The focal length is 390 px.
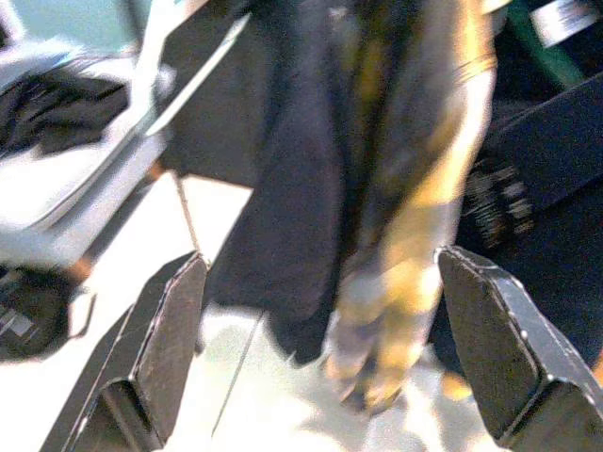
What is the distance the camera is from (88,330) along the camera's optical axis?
35.89 inches

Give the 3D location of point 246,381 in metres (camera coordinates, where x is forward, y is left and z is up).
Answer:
(0.838, 0.130, -0.347)

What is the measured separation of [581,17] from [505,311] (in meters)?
0.25

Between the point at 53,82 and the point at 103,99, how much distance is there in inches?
3.98

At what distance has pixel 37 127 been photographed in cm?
79.1

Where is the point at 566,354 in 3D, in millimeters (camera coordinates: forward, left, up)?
(68, -47, -23)

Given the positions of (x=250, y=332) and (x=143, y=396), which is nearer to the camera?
(x=143, y=396)

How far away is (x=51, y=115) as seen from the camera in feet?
2.59

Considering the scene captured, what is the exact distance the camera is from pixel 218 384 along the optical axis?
2.726ft

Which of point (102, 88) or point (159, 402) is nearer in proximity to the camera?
point (159, 402)

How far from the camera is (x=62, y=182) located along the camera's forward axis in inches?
30.32

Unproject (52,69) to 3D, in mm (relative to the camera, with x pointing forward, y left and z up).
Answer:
(838, 558, 340)

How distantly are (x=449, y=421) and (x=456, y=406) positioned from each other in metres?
0.04

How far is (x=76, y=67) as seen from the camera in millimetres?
897

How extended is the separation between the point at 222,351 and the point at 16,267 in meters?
0.54

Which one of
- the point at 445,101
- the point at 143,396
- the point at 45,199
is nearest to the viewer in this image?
the point at 143,396

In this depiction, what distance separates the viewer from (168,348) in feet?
0.26

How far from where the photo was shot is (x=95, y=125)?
82.4 cm

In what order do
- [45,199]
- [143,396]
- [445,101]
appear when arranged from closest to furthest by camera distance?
[143,396]
[445,101]
[45,199]

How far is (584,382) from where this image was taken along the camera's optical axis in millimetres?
63

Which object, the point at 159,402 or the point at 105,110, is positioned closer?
the point at 159,402

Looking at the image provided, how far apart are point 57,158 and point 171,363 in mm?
871

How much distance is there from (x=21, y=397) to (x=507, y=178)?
100.9 centimetres
